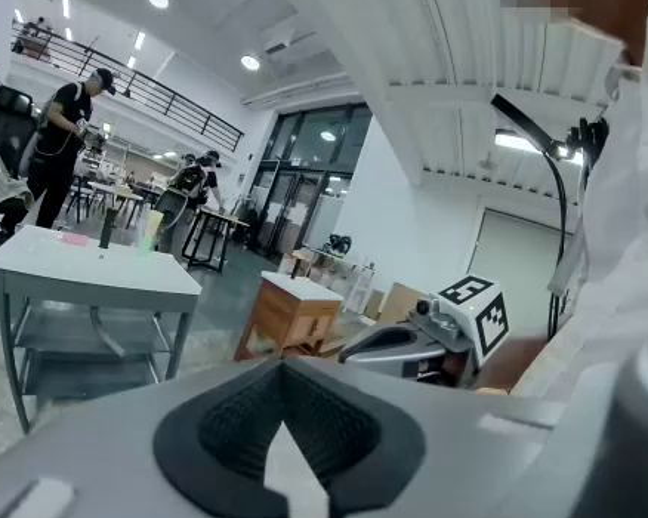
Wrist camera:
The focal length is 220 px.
nearest to cam (the spot at pixel (259, 142)|the spot at pixel (465, 80)) ... spot at pixel (465, 80)
which nearer the spot at pixel (262, 98) vs the spot at pixel (419, 352) ... spot at pixel (419, 352)
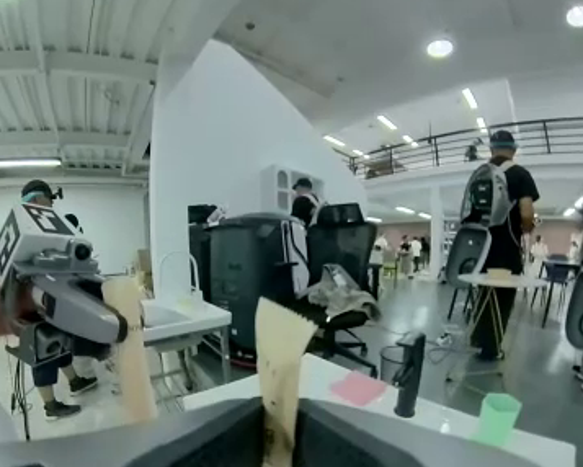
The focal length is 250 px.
nearest to cam (the spot at pixel (453, 306)|the spot at pixel (164, 231)) ... spot at pixel (164, 231)
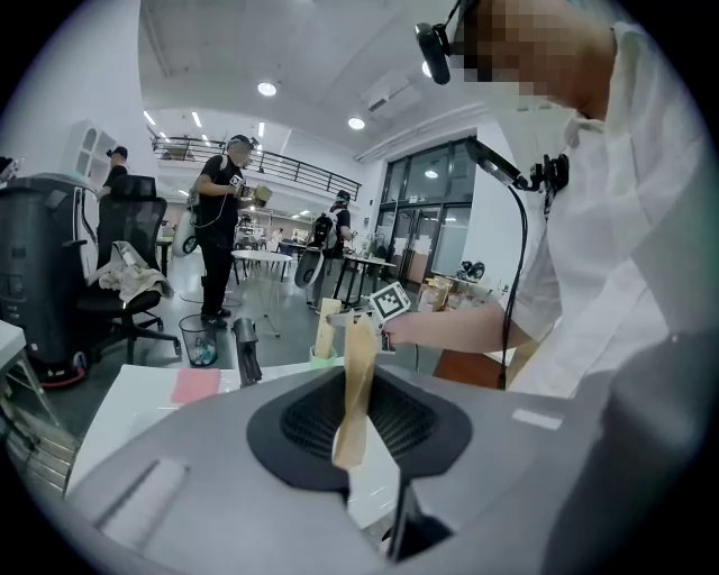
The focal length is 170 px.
nearest to cam (the spot at pixel (307, 321)|the spot at pixel (389, 140)) ... spot at pixel (307, 321)
